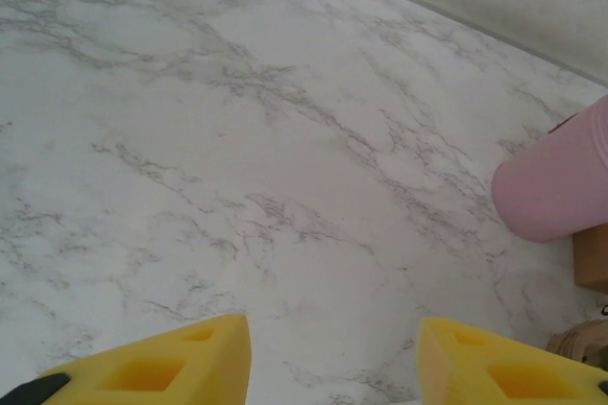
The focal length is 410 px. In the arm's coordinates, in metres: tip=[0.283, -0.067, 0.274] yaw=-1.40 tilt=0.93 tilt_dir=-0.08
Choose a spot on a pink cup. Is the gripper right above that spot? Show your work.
Pink cup: pixel (577, 181)
Spot straight below the gripper: (233, 361)
Error right in the image ~ 0.281 m
Error up in the image ~ 0.158 m
Image right, in the arm's axes = (cos(yaw), sin(yaw)) = (cos(-1.40), sin(-1.40)) = (0.170, -0.985)
Image up, in the arm's axes = (-sin(yaw), cos(yaw)) = (0.985, 0.170)
Move = error right * image right + error up * image up = 0.281 * (0.170, -0.985) + 0.158 * (0.985, 0.170) = (0.203, -0.250) m
Target = tip + move = (0.283, -0.067) + (0.203, -0.250) = (0.486, -0.317) m
Length of the move = sqrt(0.203**2 + (-0.250)**2) = 0.322 m
Lined up (within 0.02 m)? 0.322 >= 0.02, so no
